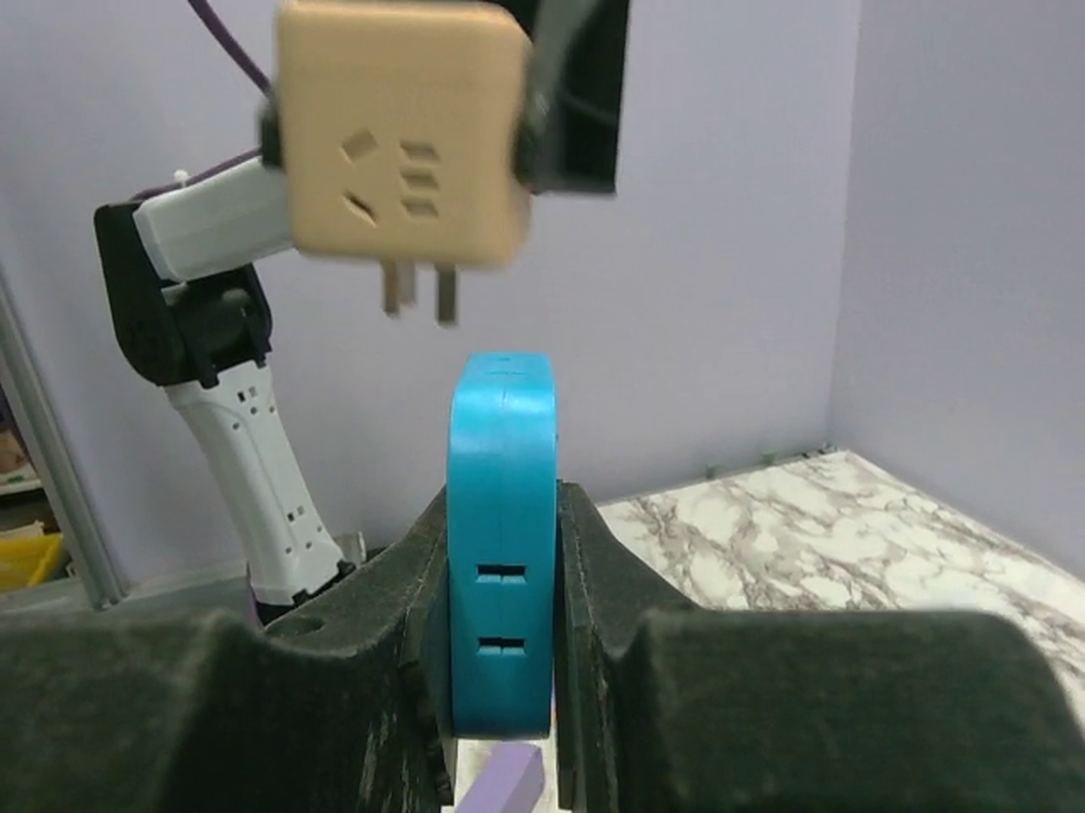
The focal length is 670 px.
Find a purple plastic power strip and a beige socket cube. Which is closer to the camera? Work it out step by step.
Purple plastic power strip: at (511, 783), depth ≈ 48.9 cm
Beige socket cube: at (400, 94), depth ≈ 14.7 cm
Comparison: 14.7 < 48.9
Closer: beige socket cube
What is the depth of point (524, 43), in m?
0.153
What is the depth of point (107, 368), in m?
0.725
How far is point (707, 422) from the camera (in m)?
1.004
